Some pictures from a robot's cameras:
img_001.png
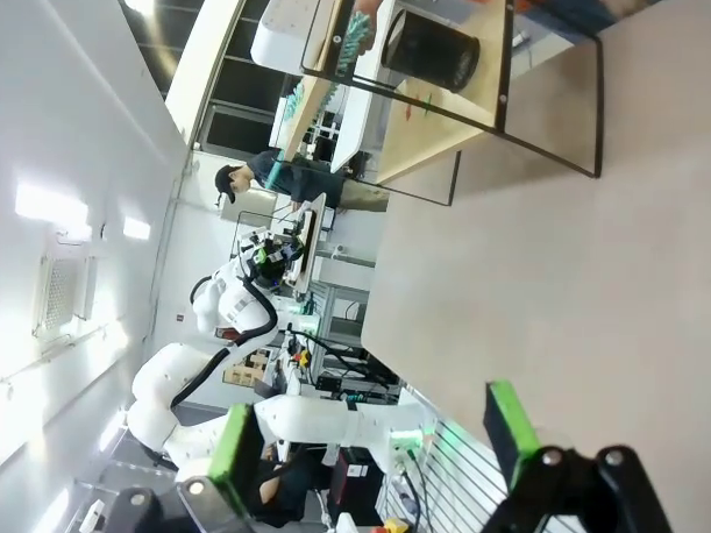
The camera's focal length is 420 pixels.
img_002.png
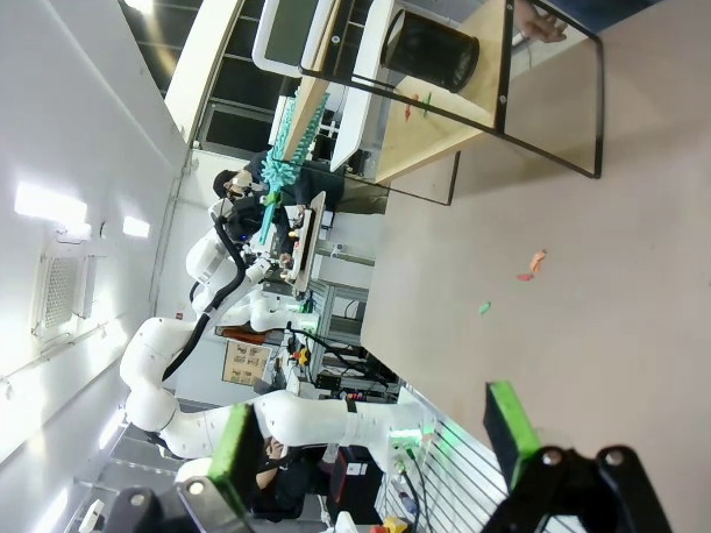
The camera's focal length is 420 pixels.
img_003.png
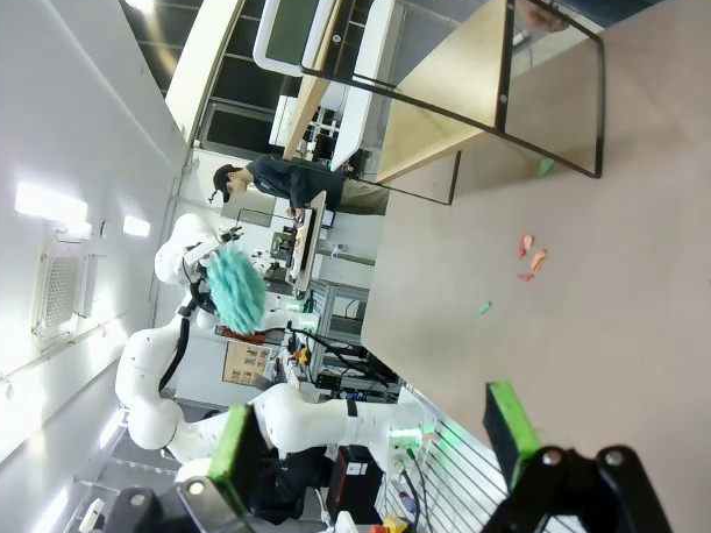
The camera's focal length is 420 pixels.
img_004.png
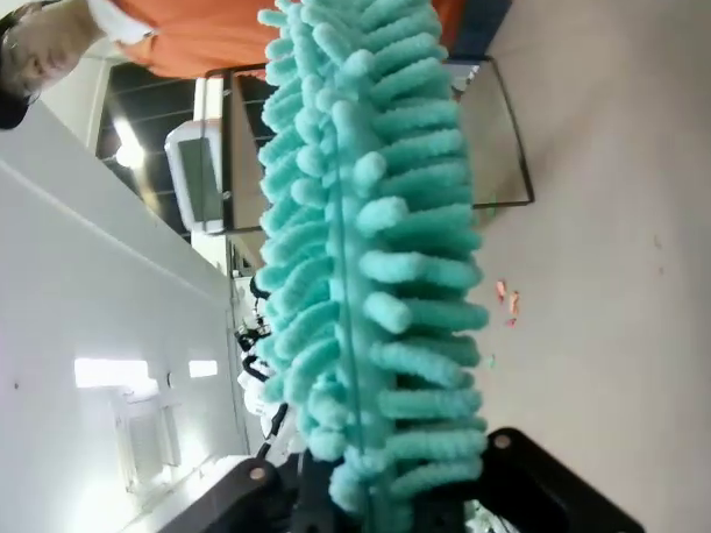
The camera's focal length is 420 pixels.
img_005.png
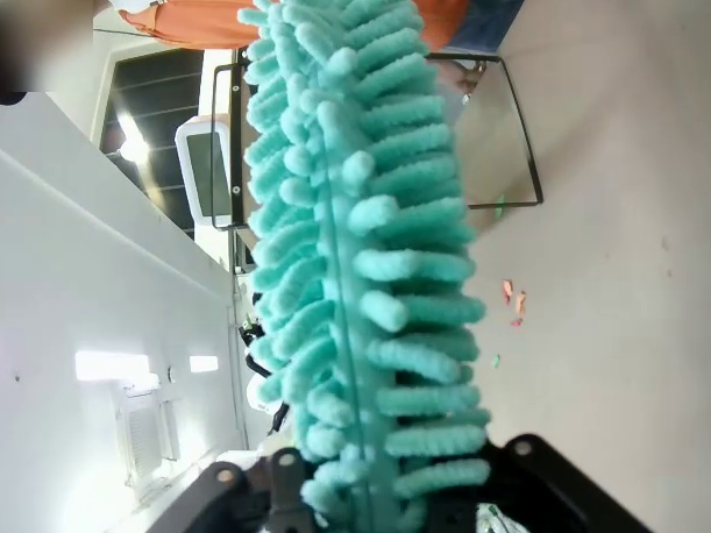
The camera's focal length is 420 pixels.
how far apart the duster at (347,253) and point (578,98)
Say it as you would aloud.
One foot.
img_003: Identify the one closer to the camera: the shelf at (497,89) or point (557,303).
The shelf at (497,89).
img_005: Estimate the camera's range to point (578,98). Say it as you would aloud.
One foot.
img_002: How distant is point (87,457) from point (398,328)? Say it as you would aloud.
Thirteen feet.
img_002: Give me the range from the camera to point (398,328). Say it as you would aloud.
Three feet.
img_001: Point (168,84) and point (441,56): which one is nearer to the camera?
Point (441,56).
